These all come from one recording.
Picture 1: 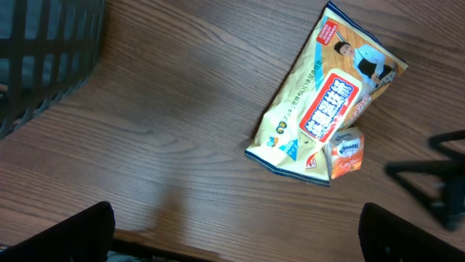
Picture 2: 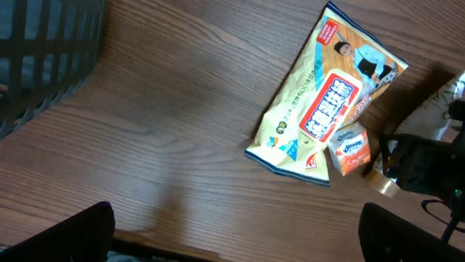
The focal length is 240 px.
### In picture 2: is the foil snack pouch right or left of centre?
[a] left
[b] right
[b] right

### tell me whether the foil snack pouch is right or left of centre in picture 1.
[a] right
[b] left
[a] right

